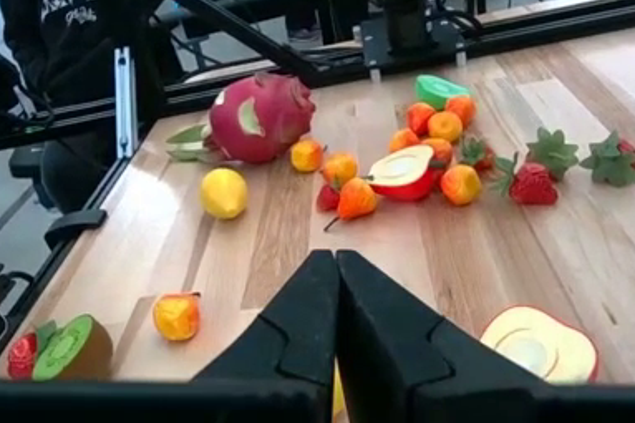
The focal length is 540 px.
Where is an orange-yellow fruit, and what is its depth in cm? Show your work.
Position in the image: (174, 312)
Endpoints: (153, 317), (199, 317)
Span in the image = 199 − 153 = 46 px
Real span ≈ 3.1 cm
Depth = focal length × real span / span in the image = 540 × 3.1 / 46 = 36.4 cm
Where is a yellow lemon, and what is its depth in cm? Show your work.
Position in the image: (222, 193)
Endpoints: (223, 168), (223, 218)
Span in the image = 218 − 168 = 50 px
Real span ≈ 4.4 cm
Depth = focal length × real span / span in the image = 540 × 4.4 / 50 = 47.5 cm
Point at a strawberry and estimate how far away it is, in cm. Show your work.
Position in the image: (528, 186)
Endpoints: (526, 163), (526, 204)
Span in the image = 204 − 163 = 41 px
Real span ≈ 3.1 cm
Depth = focal length × real span / span in the image = 540 × 3.1 / 41 = 40.8 cm
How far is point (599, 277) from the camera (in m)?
0.329
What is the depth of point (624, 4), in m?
0.673
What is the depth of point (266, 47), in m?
0.698
